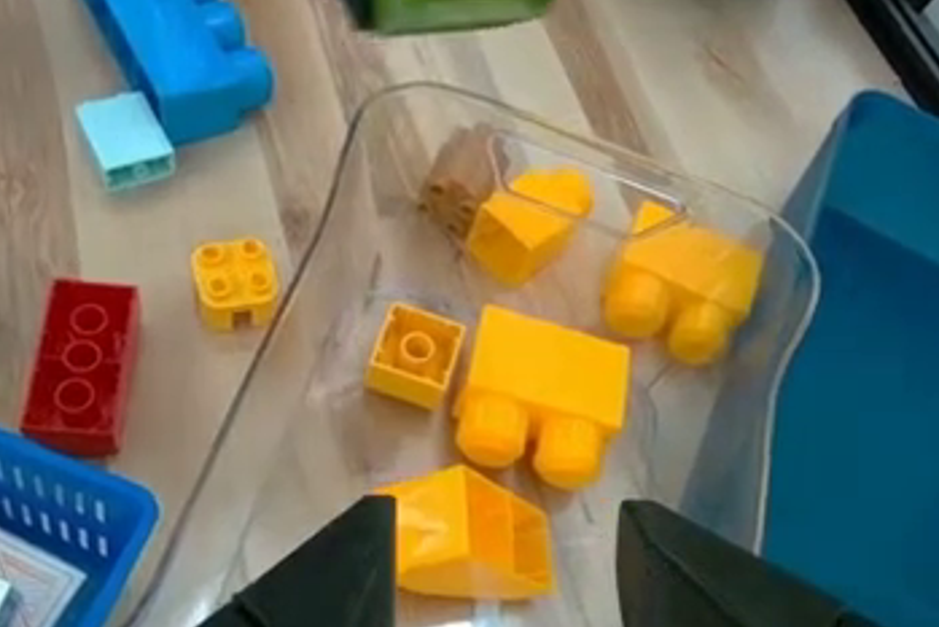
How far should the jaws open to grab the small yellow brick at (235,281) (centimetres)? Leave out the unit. 3
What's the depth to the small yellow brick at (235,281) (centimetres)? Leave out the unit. 36
